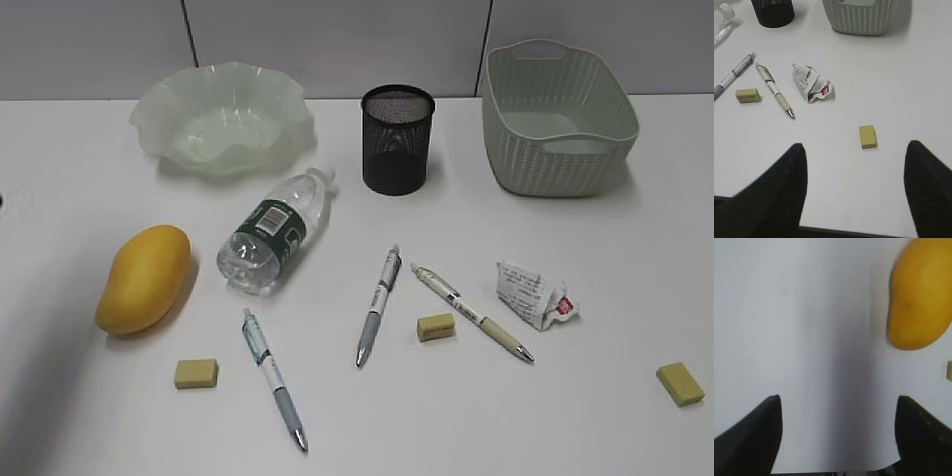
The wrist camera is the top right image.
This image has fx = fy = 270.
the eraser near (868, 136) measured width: 2.3 centimetres
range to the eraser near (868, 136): 37.6 centimetres
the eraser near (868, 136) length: 3.4 centimetres
